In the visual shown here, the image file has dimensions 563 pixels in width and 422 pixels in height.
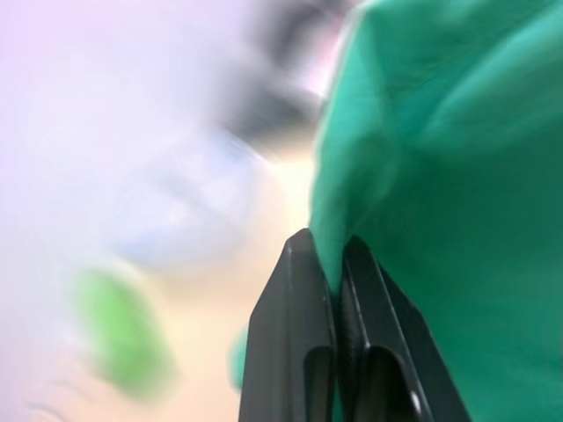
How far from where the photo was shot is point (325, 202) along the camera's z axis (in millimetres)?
75

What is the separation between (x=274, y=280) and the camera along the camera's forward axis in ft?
0.224

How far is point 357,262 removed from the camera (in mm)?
70

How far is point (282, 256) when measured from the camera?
0.077 metres

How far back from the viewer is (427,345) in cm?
6.0

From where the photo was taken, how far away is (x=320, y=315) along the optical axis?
6.2 cm

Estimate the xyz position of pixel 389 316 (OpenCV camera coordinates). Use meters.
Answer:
(0.019, 0.019, 0.062)

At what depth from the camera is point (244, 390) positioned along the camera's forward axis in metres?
0.055

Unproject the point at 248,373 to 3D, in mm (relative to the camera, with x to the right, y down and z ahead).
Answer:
(-6, 27, 57)

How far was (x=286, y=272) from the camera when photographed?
0.223 feet

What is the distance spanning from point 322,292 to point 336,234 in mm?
13

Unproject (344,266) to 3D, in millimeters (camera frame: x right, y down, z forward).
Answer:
(13, 11, 70)

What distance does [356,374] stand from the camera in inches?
2.36

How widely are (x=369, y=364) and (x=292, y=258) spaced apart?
0.024m

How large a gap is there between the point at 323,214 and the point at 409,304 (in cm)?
2.4
